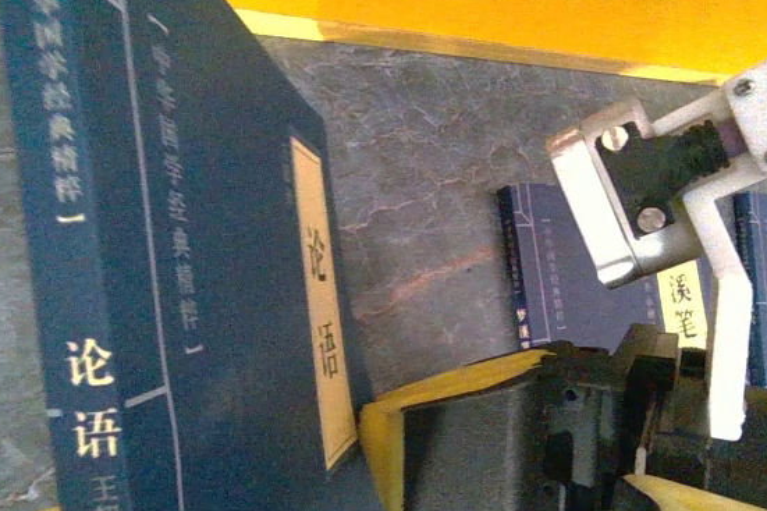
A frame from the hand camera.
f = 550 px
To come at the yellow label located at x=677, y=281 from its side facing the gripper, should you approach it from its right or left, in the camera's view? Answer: Left
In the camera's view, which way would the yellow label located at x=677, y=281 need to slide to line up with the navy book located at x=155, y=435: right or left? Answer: Left
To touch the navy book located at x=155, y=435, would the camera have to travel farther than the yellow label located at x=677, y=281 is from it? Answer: No
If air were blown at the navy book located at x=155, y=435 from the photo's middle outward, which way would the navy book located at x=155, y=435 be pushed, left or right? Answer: Left
